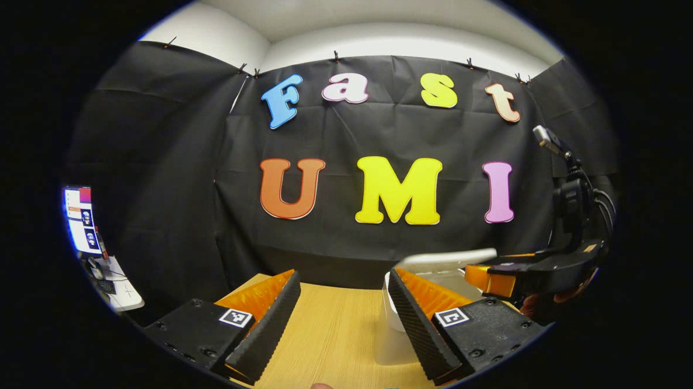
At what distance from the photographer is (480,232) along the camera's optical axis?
2.056 ft

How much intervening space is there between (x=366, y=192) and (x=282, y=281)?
0.63m

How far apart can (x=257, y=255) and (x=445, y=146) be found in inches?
40.51

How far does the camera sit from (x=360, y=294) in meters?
0.65

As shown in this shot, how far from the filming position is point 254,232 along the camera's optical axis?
781 millimetres

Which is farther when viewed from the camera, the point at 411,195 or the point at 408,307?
the point at 411,195

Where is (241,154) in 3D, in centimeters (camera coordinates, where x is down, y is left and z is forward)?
(-22.1, 50.7, 78.5)

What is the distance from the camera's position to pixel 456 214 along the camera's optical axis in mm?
675

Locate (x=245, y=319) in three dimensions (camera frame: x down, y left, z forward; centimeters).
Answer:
(6.6, 4.7, 5.7)

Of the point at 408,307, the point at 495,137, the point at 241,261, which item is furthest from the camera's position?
the point at 241,261

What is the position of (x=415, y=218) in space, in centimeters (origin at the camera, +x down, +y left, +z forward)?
(11.0, -27.7, 70.8)

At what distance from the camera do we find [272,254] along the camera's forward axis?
768 millimetres

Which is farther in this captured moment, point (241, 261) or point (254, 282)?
point (241, 261)

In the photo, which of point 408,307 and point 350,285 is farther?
point 350,285

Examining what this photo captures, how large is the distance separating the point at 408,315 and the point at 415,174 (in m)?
0.69

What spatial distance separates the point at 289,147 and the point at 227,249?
66.4 centimetres

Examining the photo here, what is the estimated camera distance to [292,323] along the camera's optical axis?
43.3 cm

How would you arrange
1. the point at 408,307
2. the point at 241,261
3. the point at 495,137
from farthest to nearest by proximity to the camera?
the point at 241,261
the point at 495,137
the point at 408,307

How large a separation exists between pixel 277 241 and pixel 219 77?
3.432ft

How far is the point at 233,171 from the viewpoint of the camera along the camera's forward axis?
78.2cm

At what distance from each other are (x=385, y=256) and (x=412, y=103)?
0.76m

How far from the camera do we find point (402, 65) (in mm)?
701

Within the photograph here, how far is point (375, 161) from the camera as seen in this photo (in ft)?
2.38
